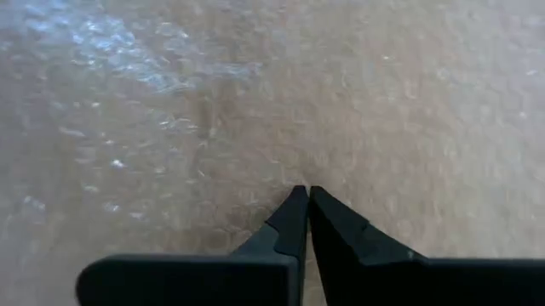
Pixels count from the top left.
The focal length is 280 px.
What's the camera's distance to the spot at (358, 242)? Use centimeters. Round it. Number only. 6
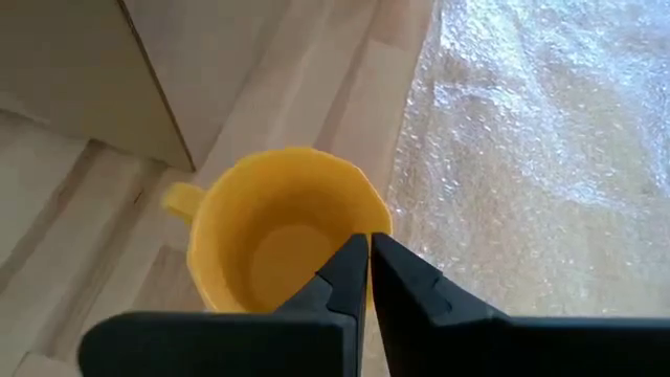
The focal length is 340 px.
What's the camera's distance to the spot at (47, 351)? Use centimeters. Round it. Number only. 21
